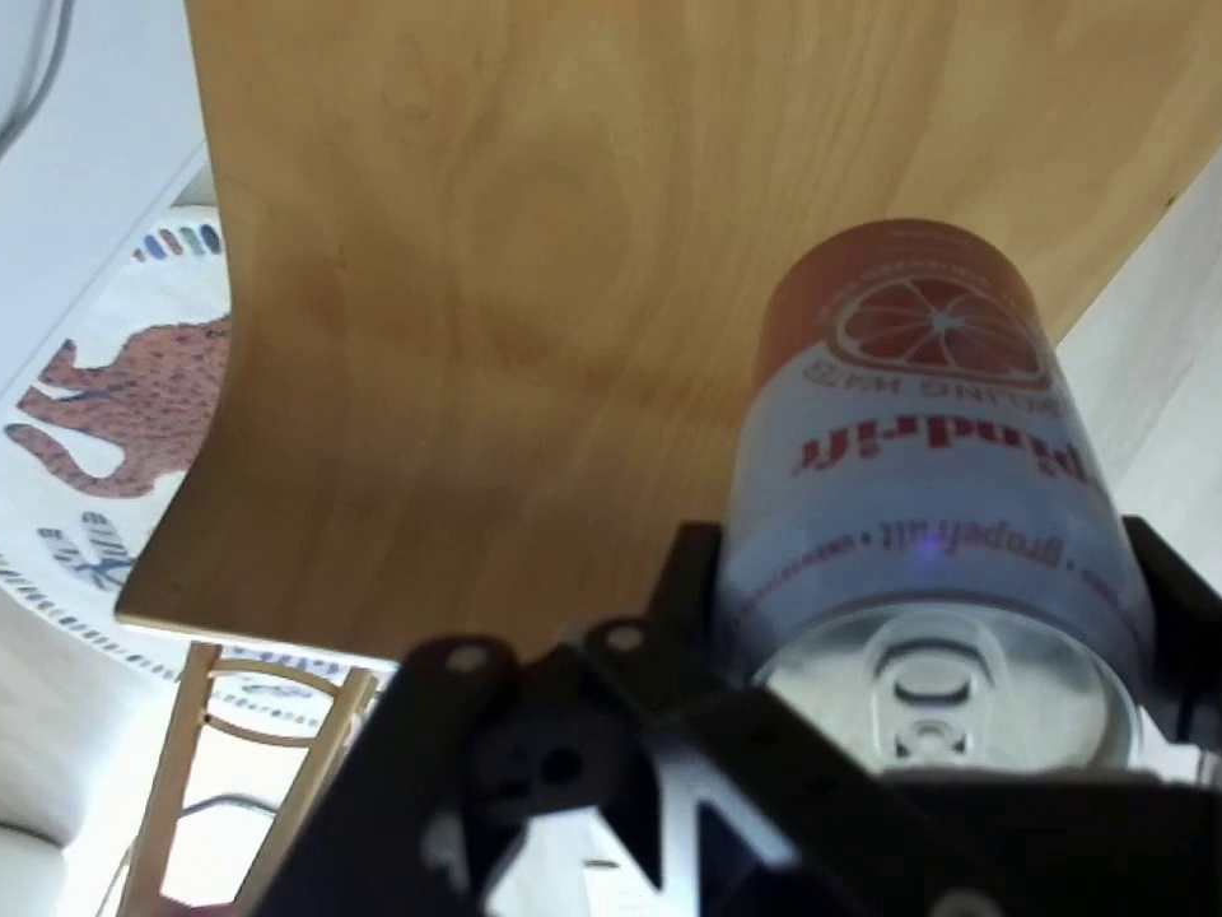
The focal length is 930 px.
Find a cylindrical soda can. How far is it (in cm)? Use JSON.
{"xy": [932, 603], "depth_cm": 11.8}
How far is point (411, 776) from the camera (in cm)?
9.4
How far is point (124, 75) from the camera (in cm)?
75.7
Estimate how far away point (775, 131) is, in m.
0.352
